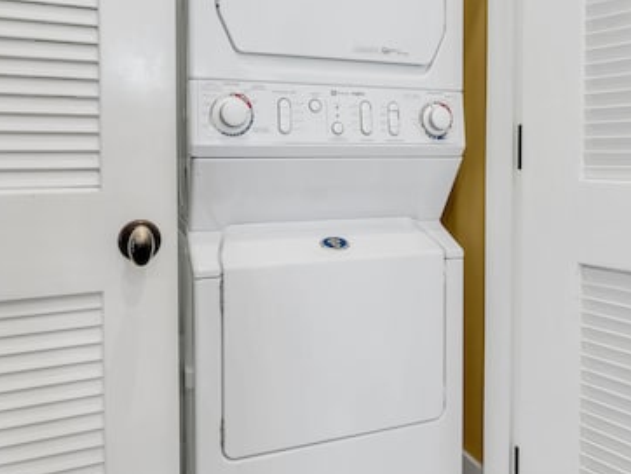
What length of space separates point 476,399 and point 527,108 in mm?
820

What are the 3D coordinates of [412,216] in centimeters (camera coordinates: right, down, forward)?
(25, -5, 133)

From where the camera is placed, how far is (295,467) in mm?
1175

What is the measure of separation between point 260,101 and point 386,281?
1.61 ft

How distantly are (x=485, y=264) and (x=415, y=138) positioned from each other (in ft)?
1.26

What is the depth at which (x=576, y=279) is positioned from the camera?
1074 mm

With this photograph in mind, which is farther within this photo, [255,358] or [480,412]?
[480,412]

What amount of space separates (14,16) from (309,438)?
983mm

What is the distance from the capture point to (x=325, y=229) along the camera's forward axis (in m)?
1.23

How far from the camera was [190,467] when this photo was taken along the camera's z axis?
1.17 metres

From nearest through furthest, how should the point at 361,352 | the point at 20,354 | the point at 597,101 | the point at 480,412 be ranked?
1. the point at 20,354
2. the point at 597,101
3. the point at 361,352
4. the point at 480,412

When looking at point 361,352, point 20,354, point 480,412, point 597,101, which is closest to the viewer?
point 20,354

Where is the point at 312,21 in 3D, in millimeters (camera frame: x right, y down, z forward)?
(-6, -467, 1092)

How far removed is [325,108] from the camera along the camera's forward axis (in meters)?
1.12

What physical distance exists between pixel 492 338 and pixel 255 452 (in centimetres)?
60

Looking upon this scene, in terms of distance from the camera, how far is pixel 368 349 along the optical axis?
3.97ft

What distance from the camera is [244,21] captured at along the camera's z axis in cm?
104

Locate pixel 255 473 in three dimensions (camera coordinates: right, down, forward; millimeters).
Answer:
(-126, 490, 1144)

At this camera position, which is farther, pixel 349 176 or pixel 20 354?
pixel 349 176

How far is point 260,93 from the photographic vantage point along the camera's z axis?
1.07m

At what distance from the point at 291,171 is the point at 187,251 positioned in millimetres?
289

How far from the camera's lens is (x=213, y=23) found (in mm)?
1021

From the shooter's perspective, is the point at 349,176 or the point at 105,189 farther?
the point at 349,176
